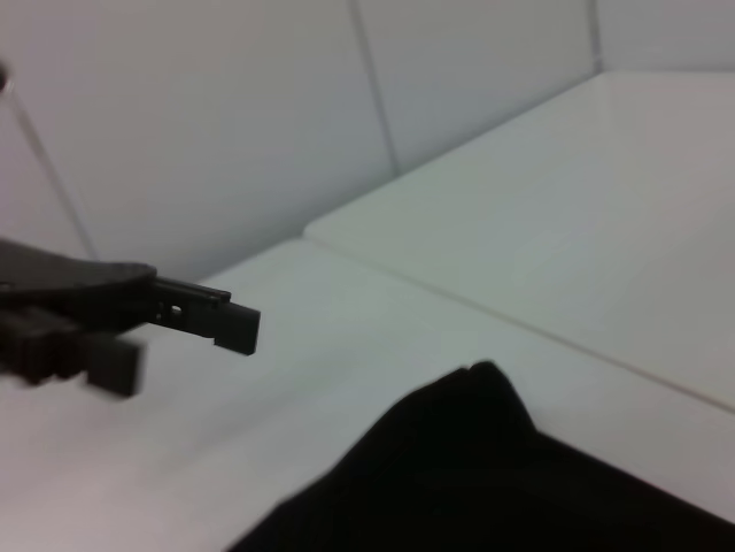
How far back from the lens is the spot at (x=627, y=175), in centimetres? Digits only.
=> 73.0
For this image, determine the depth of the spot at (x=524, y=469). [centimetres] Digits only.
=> 39.5
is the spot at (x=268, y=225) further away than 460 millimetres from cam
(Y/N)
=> Y
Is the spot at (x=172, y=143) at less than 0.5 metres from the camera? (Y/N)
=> N
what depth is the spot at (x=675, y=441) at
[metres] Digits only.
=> 0.401
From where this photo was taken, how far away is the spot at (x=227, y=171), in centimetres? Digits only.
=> 80.1
